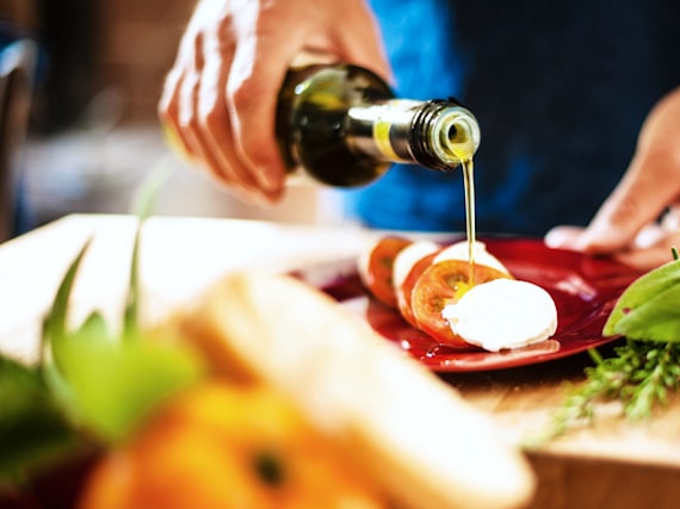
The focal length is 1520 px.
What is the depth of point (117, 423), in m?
0.593
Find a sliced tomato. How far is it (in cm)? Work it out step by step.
Position in the image: (445, 293)
Opposite edges: (420, 328), (475, 264)
Size in the image = √((475 − 420)² + (328 − 264)²) = 84 px
Physical size ≈ 5.3 cm
Distance from the camera = focal length × physical size ÷ size in the image = 1520 × 5.3 ÷ 84 = 95.9 cm
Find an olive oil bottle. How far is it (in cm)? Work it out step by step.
Position in the image: (364, 126)
Opposite edges: (278, 117), (478, 141)
Size in the image = √((478 − 278)² + (141 − 117)²) = 201 px
Physical size ≈ 14.3 cm
Distance from the camera = focal length × physical size ÷ size in the image = 1520 × 14.3 ÷ 201 = 108.1 cm
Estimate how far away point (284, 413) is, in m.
0.607
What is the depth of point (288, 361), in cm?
62.3
